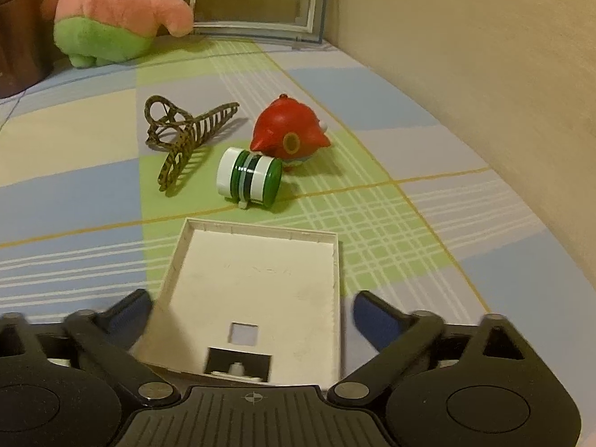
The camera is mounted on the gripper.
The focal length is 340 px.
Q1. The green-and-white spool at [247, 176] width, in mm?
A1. It measures about 37 millimeters.

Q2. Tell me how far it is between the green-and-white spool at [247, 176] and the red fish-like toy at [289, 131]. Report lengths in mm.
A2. It's about 44 millimeters.

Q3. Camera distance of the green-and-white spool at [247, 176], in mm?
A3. Maybe 191 millimeters.

